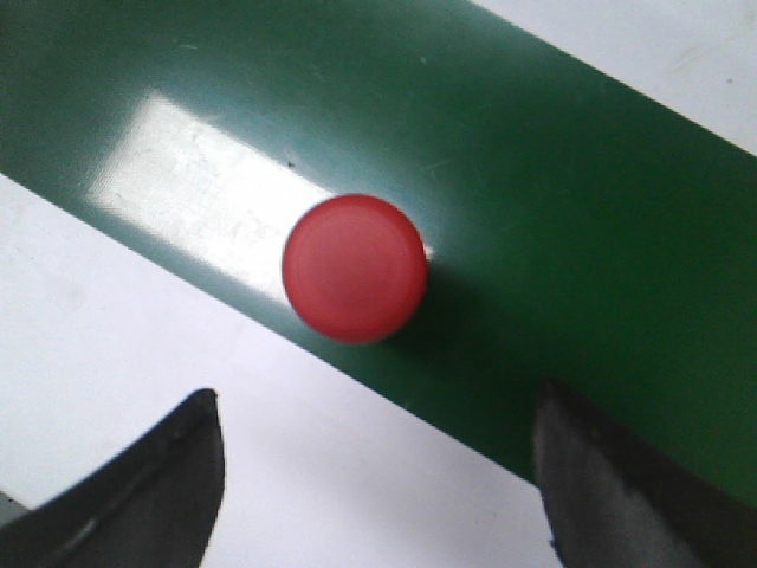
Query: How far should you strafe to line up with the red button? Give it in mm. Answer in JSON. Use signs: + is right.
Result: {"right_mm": -8}
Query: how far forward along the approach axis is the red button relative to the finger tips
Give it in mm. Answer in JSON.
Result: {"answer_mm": 32}
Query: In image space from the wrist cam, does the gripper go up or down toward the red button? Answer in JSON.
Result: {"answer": "up"}
